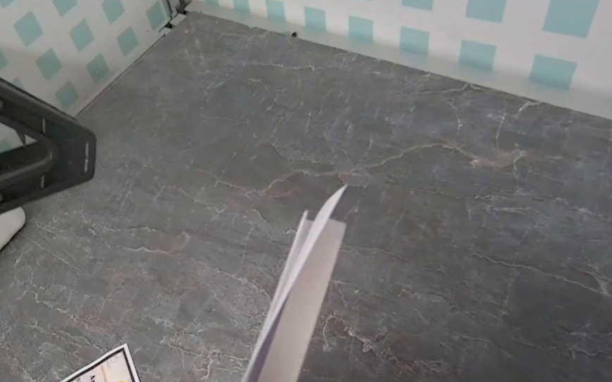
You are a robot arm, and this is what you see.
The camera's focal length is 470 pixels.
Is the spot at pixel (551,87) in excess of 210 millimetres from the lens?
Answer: yes
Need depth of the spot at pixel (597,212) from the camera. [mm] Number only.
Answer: 387
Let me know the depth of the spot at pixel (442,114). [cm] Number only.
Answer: 46.5
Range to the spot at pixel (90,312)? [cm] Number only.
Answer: 37.6
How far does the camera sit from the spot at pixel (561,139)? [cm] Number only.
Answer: 43.1
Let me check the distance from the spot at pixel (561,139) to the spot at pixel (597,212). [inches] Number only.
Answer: 2.6
